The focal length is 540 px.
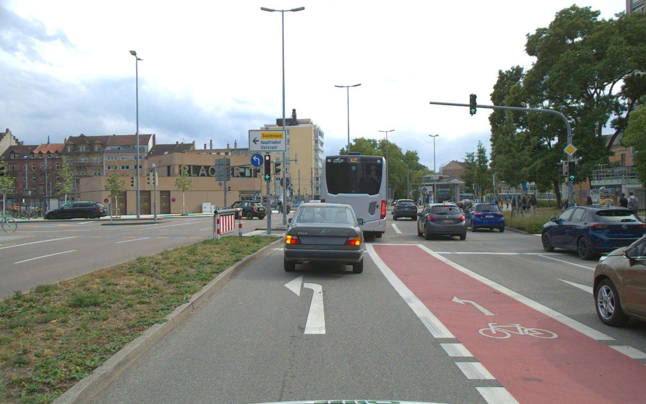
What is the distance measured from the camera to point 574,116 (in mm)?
53131

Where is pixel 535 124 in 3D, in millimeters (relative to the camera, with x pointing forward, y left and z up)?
(54629, -20793, 7149)

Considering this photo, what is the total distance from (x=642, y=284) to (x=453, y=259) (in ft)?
27.0

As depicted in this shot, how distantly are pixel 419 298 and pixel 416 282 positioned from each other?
160 cm

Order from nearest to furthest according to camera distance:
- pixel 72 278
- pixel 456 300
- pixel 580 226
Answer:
pixel 456 300 → pixel 72 278 → pixel 580 226

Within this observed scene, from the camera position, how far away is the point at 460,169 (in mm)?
63110

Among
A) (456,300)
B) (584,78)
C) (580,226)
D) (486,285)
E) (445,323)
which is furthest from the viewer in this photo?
(584,78)

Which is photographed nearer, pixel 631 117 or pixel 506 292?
pixel 506 292

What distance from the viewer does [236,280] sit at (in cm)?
1012

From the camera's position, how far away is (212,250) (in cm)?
1478

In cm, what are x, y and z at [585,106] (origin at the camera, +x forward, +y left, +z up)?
(6283, -2971, 1012)

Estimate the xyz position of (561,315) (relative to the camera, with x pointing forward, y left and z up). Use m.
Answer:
(7.50, -3.22, -1.53)

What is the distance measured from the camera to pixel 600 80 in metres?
50.1

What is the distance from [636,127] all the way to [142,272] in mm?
23139

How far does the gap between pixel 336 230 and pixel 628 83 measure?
60.3m

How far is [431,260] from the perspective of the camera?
1429cm

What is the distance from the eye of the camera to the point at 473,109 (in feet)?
77.0

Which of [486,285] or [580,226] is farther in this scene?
[580,226]

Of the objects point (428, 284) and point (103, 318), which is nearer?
point (103, 318)

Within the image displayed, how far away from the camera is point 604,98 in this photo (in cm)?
5105

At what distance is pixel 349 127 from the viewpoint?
53261 mm

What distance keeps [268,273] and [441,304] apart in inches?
164

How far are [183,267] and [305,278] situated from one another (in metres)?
2.45
